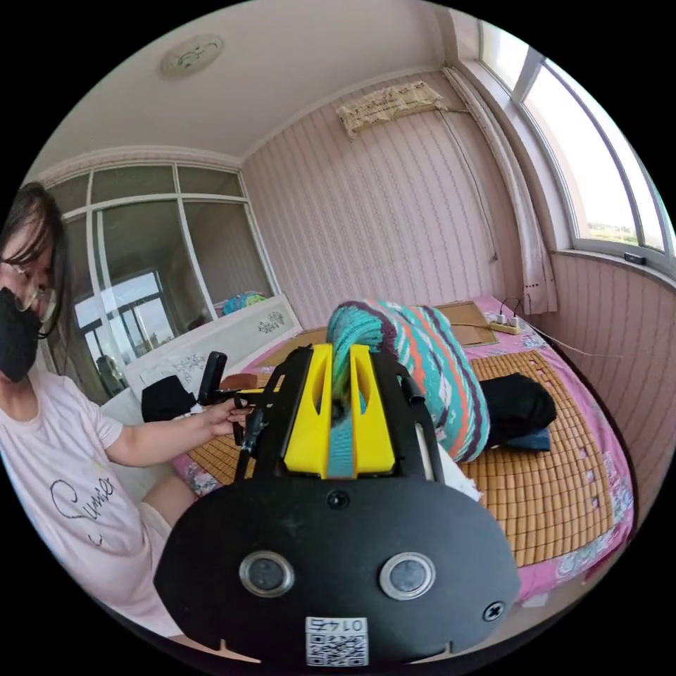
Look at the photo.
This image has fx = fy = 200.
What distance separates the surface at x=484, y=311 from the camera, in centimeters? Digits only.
138.1

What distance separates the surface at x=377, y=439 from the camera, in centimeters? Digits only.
6.5

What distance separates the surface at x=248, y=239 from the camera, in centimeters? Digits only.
235.0

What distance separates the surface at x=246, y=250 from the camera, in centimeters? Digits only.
237.2

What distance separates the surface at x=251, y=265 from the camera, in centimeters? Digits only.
244.9

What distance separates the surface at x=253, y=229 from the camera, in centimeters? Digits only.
231.1

